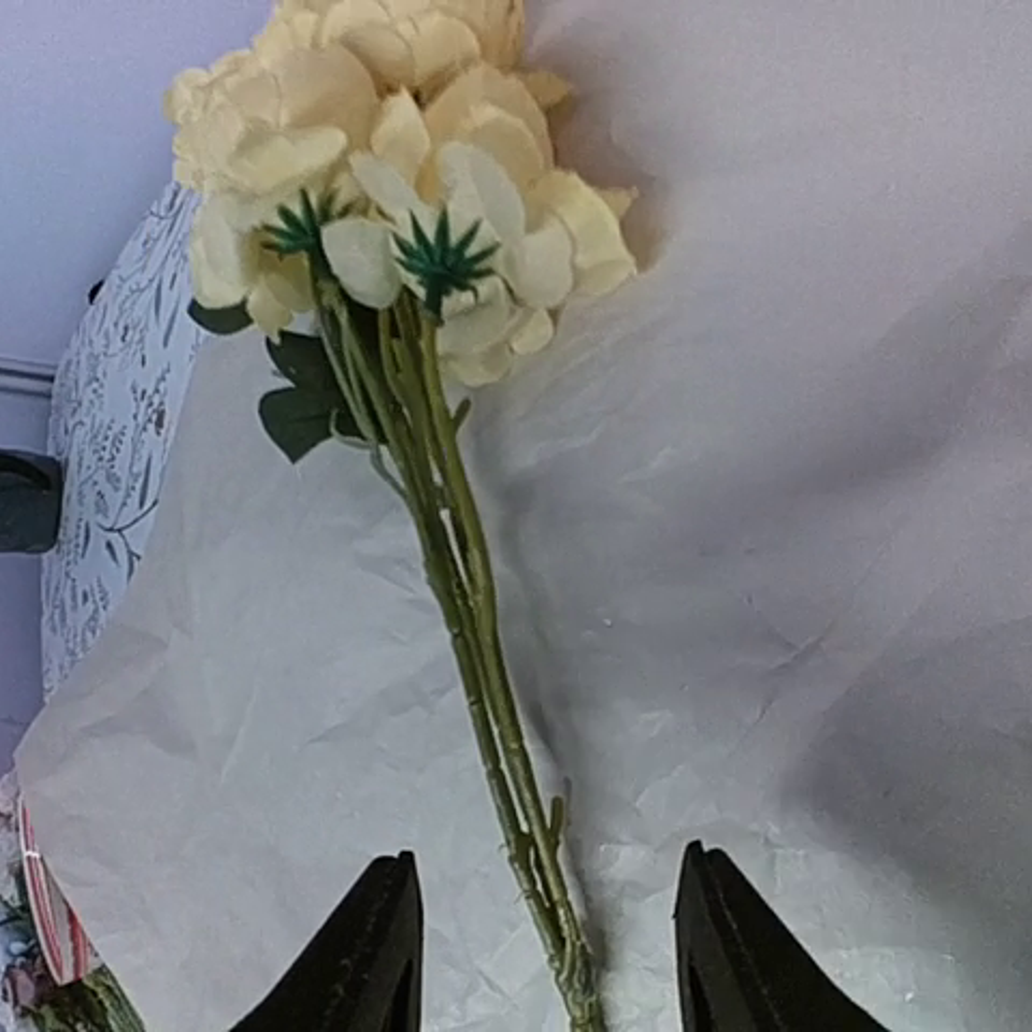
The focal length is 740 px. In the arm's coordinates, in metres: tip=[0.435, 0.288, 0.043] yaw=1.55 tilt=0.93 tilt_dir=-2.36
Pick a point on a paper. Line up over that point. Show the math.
Paper: pixel (850, 504)
Spot straight below the gripper: (683, 833)
Gap right in the picture ≈ 0.032 m
Gap up in the picture ≈ 0.054 m
Picture right, in the arm's axes = (cos(yaw), sin(yaw)) = (cos(1.55), sin(1.55)) = (0.021, 1.000)
Picture up, in the arm's axes = (-sin(yaw), cos(yaw)) = (-1.000, 0.021)
Move = gap right * picture right + gap up * picture up = 0.032 * (0.021, 1.000) + 0.054 * (-1.000, 0.021) = (-0.053, 0.033) m
Target = tip + move = (0.435, 0.288) + (-0.053, 0.033) = (0.382, 0.321) m
Distance to move = sqrt((-0.053)^2 + 0.033^2) = 0.062 m
Already lined up (within 0.02 m)? 0.062 >= 0.02, so no
